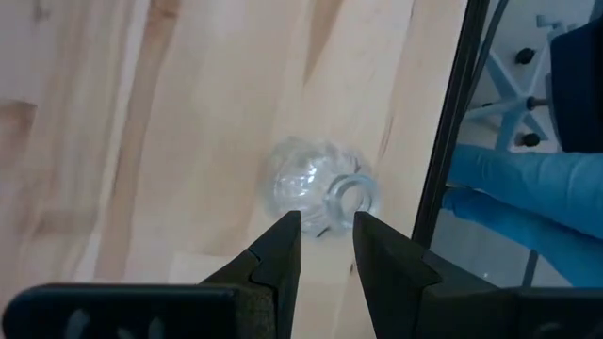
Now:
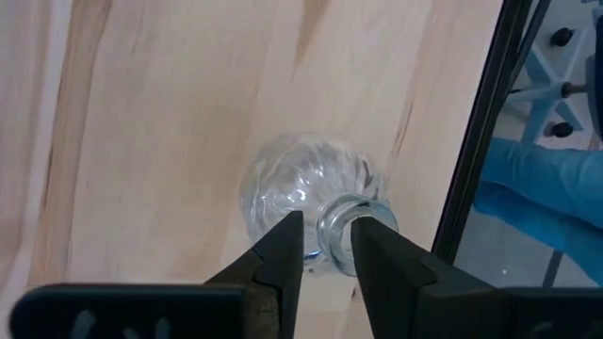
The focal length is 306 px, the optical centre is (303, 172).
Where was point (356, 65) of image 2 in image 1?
[349, 85]
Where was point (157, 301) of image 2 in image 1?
on the gripper
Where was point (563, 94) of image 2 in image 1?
[529, 107]
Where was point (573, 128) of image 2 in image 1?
[540, 138]
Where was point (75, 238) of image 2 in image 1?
[135, 221]
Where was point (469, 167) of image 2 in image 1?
[440, 163]
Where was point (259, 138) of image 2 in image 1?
[277, 142]
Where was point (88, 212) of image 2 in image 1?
[145, 200]
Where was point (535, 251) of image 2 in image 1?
[511, 252]
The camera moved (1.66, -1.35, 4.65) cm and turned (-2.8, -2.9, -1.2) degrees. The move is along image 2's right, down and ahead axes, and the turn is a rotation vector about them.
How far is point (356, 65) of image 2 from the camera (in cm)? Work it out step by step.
Match in image 1: (349, 85)
Lens distortion: small
With the camera's turn undone = (349, 85) rotated by (2.8, 2.9, 1.2) degrees = (368, 69)
Parallax in x = 368 − 356 = 12 px
Pixels from centre = 368 − 303 = 65 px
Depth = (focal length × move right − pixels from centre × move ahead) / parallax = (306 × 1.66 − 65 × 4.65) / 12 = (507.96 − 302.25) / 12 = 205.71 / 12 = 17.1 cm
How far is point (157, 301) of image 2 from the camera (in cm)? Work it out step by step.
Match in image 1: it moves with the camera, so can't triangulate
Estimated depth ≈ 3.5 cm
